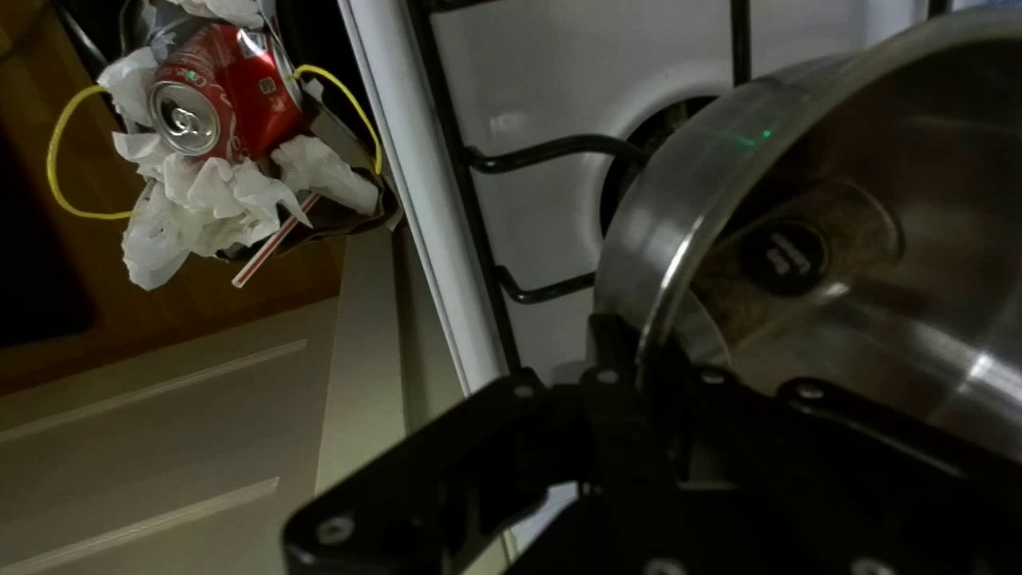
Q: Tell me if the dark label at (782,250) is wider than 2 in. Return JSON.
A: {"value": false}
